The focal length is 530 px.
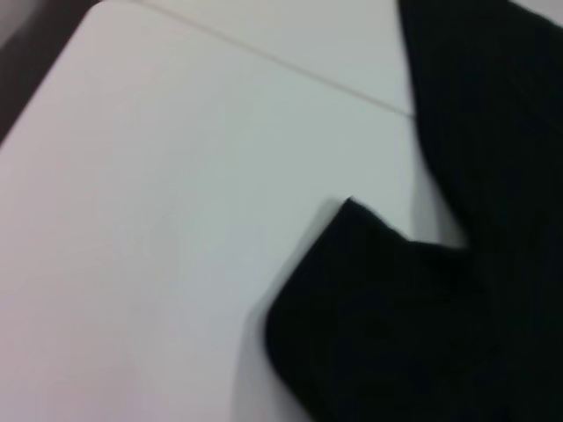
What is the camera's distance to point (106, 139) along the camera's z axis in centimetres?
27.2

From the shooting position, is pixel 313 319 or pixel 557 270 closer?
pixel 313 319

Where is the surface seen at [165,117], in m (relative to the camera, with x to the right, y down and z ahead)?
(-0.061, -0.054, 0.299)

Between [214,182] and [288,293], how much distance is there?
7.2cm

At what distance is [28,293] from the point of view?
21.0cm

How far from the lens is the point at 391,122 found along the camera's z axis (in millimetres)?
386

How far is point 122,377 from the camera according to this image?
0.671 feet

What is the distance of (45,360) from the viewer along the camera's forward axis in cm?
19.7

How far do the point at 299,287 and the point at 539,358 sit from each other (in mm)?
146

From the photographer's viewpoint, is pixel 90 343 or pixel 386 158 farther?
pixel 386 158

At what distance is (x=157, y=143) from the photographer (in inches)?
11.21

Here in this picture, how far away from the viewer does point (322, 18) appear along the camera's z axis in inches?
17.05

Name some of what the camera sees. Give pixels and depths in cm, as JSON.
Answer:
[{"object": "sleeve", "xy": [378, 309], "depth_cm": 27.6}, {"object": "white table", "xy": [158, 219], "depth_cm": 25.6}]

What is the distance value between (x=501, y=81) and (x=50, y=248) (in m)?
0.412

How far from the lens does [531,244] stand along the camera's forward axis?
355 mm

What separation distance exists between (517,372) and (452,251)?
7.5 centimetres

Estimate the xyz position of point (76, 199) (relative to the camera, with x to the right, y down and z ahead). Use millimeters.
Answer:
(-90, -7, 244)

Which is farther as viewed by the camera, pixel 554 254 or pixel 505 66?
pixel 505 66
